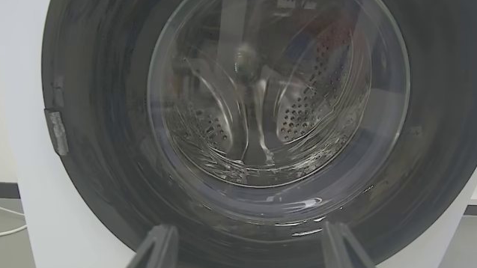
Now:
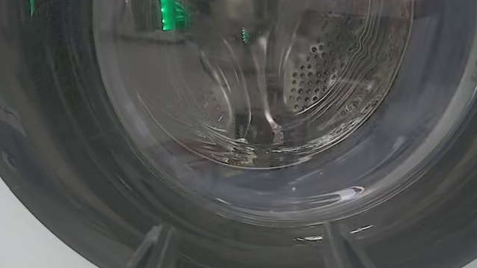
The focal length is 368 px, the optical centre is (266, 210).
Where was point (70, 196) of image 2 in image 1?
[116, 194]
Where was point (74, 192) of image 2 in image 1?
[119, 192]
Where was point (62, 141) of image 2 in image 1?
[116, 156]
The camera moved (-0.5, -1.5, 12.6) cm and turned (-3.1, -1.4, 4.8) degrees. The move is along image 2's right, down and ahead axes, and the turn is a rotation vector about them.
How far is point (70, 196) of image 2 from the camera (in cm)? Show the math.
Same point in image 1: (116, 194)
Lens distortion: small
With the camera's turn undone = (116, 194) rotated by (3.1, 1.4, -4.8) degrees = (124, 186)
Disparity in x = 124 − 70 = 54 px
Pixels from centre = 124 − 266 = -142 px
Depth = (focal length × move right − pixels from centre × move ahead) / disparity = (368 × (-0.5) − (-142) × 12.6) / 54 = (-184 − (-1789.2)) / 54 = 1605.2 / 54 = 29.7 cm
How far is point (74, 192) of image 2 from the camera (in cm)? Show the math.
Same point in image 1: (119, 192)
Lens distortion: small
With the camera's turn undone = (119, 192) rotated by (3.1, 1.4, -4.8) degrees = (127, 184)
Disparity in x = 127 − 74 = 53 px
Pixels from centre = 127 − 266 = -139 px
Depth = (focal length × move right − pixels from centre × move ahead) / disparity = (368 × (-0.5) − (-139) × 12.6) / 53 = (-184 − (-1751.4)) / 53 = 1567.4 / 53 = 29.6 cm
